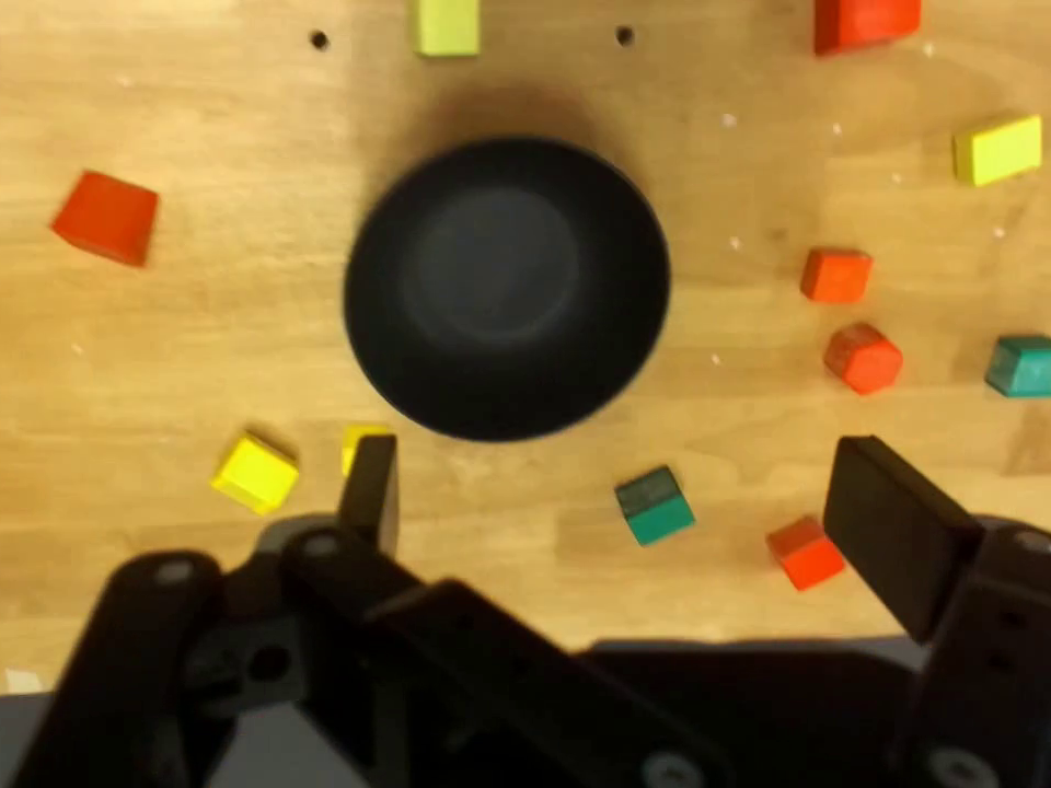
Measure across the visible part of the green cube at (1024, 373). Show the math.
Real size ≈ 4.0 cm
Opposite edges: (1017, 397), (1037, 335)
Size in the image = √((1037 - 1017)² + (397 - 335)²) = 65 px
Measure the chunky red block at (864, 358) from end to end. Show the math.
Real size ≈ 4.5 cm
Opposite edges: (836, 334), (893, 383)
Size in the image = √((893 - 836)² + (383 - 334)²) = 75 px
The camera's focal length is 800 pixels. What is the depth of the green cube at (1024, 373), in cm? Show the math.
Depth = focal length · real size / size in the image = 800 · 4.0 / 65 = 49.2 cm
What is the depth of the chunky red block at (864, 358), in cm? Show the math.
Depth = focal length · real size / size in the image = 800 · 4.5 / 75 = 48.0 cm
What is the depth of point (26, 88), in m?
0.416
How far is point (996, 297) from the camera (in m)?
0.502
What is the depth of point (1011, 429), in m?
0.548
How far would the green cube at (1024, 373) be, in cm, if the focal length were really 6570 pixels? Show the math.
Depth = focal length · real size / size in the image = 6570 · 4.0 / 65 = 404.3 cm
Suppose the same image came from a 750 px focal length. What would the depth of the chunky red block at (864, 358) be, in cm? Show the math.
Depth = focal length · real size / size in the image = 750 · 4.5 / 75 = 45.0 cm
